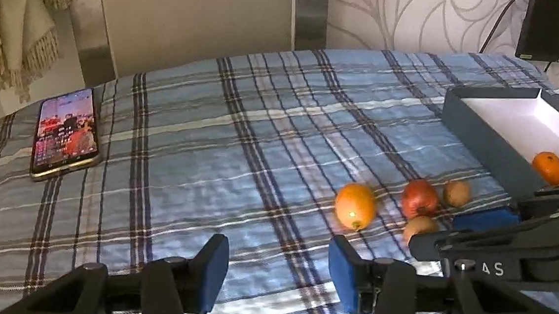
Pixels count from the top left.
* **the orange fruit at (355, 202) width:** 0.029 m
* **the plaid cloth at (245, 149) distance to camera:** 0.342 m
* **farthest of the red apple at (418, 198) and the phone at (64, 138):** the phone
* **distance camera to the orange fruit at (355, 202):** 0.254 m
